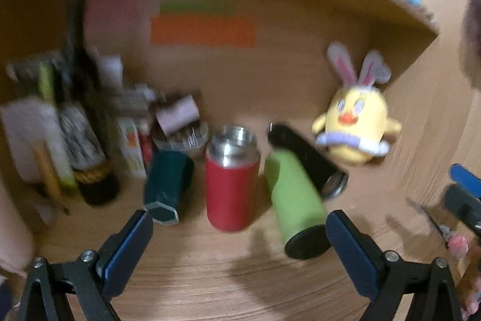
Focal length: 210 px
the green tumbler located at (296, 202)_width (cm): 6.0
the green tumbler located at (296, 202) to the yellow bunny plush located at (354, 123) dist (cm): 25.9
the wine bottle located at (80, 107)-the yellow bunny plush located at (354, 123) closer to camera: wine bottle
